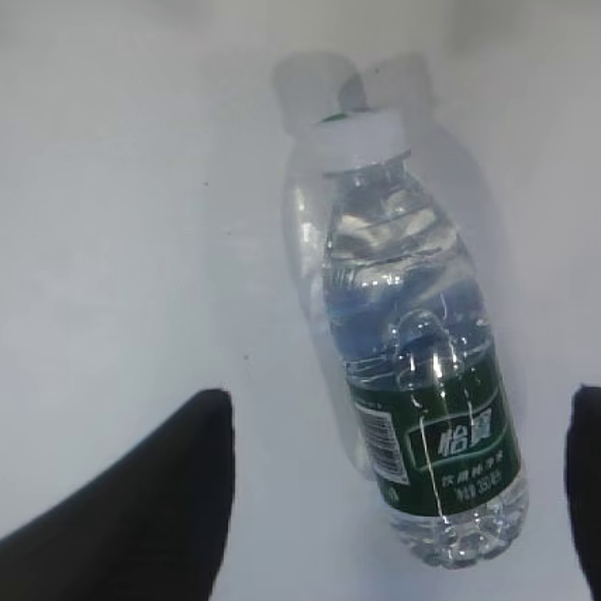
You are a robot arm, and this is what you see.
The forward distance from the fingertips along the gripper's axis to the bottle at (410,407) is 0.110 metres.
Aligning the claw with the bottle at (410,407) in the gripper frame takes 0.004 metres to the right and 0.066 metres down.
